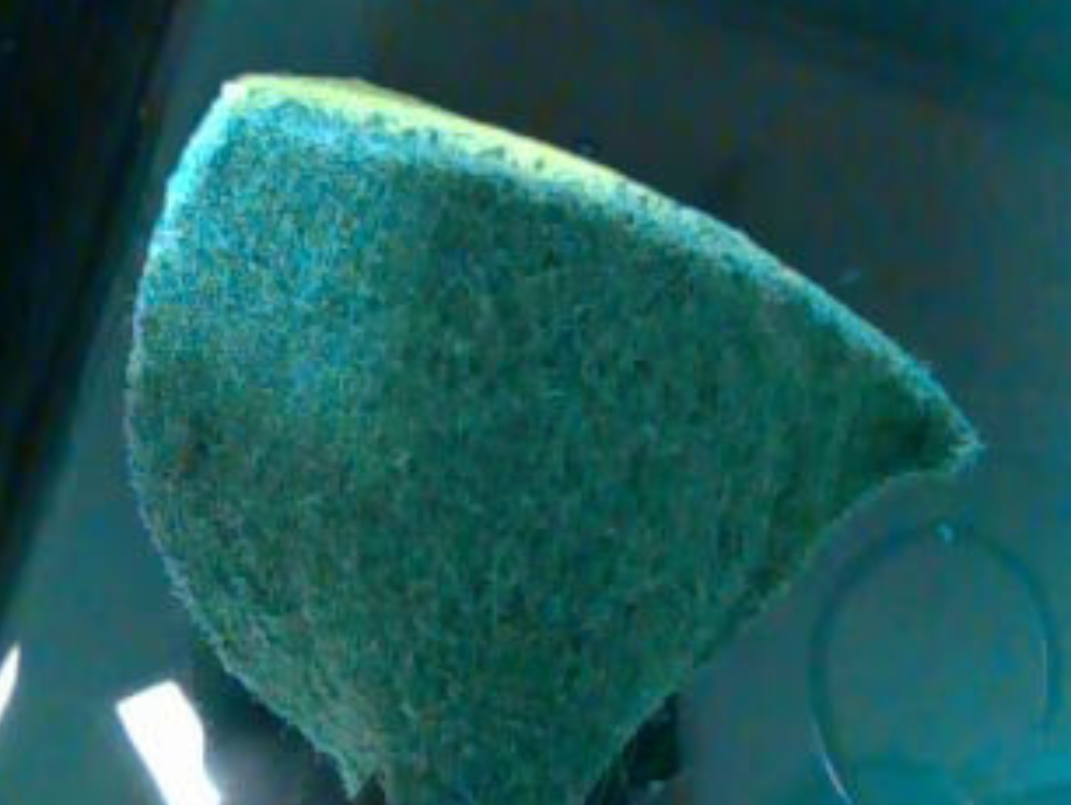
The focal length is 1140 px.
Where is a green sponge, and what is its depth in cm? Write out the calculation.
Location: (519, 425)
Endpoints: (139, 301), (673, 692)
Size in pixels = √((673 - 139)² + (692 - 301)²) = 662 px
Actual size ≈ 5.0 cm
Depth = focal length × actual size / size in pixels = 1140 × 5.0 / 662 = 8.6 cm
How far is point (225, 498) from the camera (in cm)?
8.7
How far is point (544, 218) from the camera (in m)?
0.079
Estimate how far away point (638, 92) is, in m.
0.128
